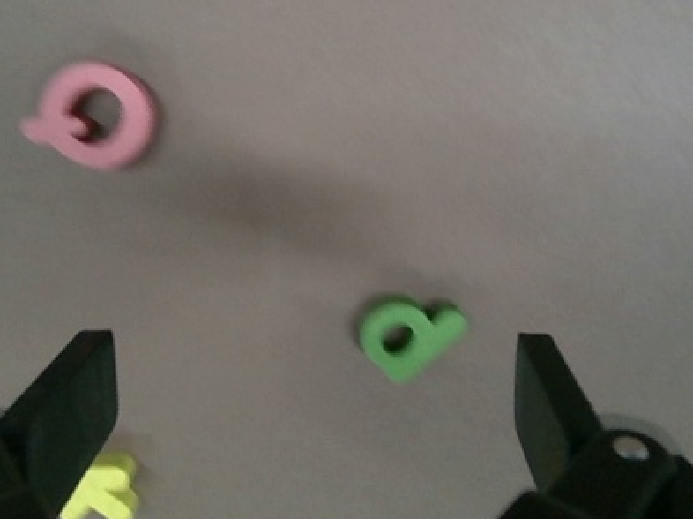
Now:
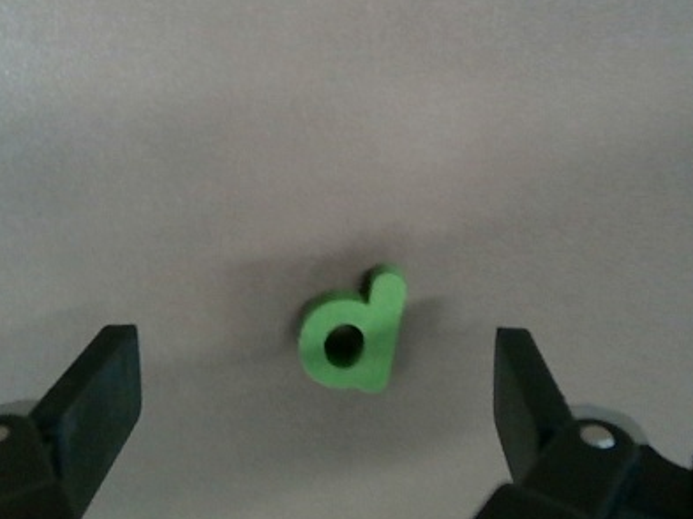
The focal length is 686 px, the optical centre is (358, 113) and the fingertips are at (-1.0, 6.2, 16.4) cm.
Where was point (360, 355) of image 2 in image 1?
[409, 350]
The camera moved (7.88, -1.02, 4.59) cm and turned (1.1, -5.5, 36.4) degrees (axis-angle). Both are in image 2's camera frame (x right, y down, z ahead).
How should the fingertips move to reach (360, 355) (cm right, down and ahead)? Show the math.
Same point in image 1: (409, 350)
Lens distortion: small
Corrected for the turn = (409, 350) rotated by (-1.1, 5.5, -36.4) degrees = (611, 270)
Shift in x = 611 - 360 = 251 px
Pixels from centre = 611 - 358 = 253 px
Depth = (focal length · move right - pixels from centre · move ahead) / shift = (686 · 7.88 - 253 · 4.59) / 251 = (5405.68 - 1161.27) / 251 = 4244.41 / 251 = 16.9 cm
Right of the camera = (x - centre x) · depth / focal length = (360 - 358) · 16.9 / 686 = 0.0 cm
Down from the camera = (y - centre y) · depth / focal length = (355 - 113) · 16.9 / 686 = 6.0 cm
From the fingertips = (right, down, depth) - fingertips = (0.0, 6.0, 16.9) - (-1.0, 6.2, 16.4) = (1.0, -0.2, 0.5) cm
Would closing now pinch that exact spot? yes
